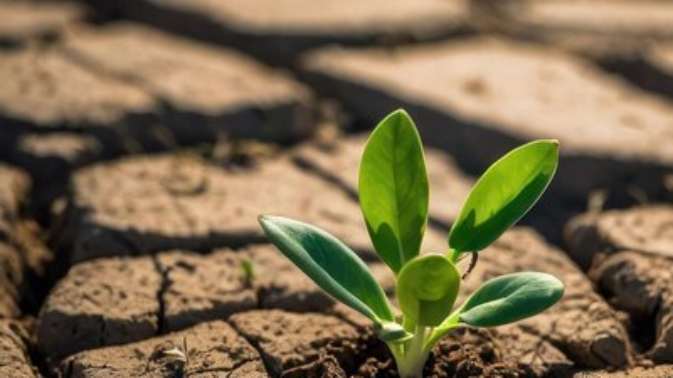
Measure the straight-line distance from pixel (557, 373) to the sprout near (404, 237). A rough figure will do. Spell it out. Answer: six centimetres
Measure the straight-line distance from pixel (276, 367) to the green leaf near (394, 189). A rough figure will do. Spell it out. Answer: six centimetres
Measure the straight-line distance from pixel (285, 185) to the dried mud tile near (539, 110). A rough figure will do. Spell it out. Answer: eleven centimetres
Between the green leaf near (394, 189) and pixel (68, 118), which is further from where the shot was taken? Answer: pixel (68, 118)
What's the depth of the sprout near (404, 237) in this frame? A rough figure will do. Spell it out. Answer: thirty-eight centimetres
